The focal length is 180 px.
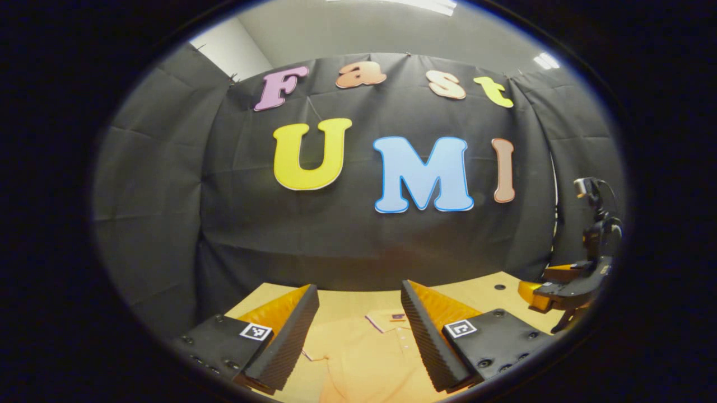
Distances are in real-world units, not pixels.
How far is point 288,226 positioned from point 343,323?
279 mm

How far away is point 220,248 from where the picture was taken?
42.4 cm

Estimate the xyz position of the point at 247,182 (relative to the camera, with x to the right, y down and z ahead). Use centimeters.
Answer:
(-29.9, -7.3, 41.2)

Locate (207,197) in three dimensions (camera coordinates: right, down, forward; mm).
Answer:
(-480, -32, 416)

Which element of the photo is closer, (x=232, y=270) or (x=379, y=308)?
(x=379, y=308)

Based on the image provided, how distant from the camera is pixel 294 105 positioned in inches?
15.96

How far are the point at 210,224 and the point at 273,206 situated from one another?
266 mm

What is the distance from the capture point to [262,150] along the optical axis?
41.0 centimetres

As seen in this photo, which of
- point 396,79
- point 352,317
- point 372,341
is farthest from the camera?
point 396,79

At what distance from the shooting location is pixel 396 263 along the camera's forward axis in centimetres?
40.3

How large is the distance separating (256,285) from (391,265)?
40.2cm

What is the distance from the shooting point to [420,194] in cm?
37.8

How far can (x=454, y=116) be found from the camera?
372 millimetres

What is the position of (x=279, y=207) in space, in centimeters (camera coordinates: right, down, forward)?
(-19.5, 0.4, 40.8)

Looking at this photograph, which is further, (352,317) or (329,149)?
(329,149)

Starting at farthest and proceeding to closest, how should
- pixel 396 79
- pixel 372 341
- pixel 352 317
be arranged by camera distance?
pixel 396 79, pixel 352 317, pixel 372 341

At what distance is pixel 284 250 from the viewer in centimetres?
41.1

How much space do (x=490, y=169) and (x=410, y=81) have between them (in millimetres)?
353

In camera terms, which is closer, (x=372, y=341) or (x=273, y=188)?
(x=372, y=341)

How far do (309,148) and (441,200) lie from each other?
1.108 ft

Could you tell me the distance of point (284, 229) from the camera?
16.10 inches

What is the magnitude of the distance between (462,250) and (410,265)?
14.9cm

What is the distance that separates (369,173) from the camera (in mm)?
394
